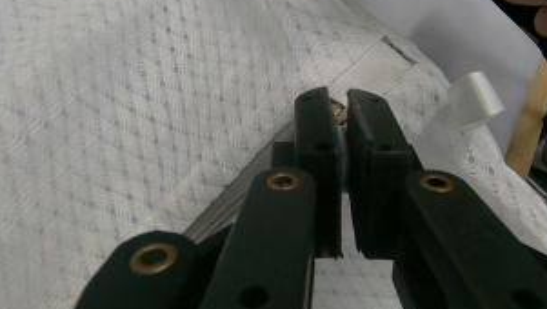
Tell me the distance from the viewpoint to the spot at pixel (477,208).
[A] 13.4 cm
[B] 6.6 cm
B
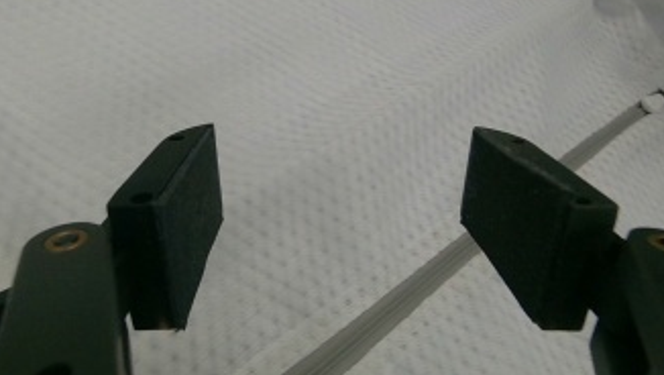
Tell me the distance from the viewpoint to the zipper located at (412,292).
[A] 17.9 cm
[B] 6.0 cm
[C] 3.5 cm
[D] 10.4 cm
A
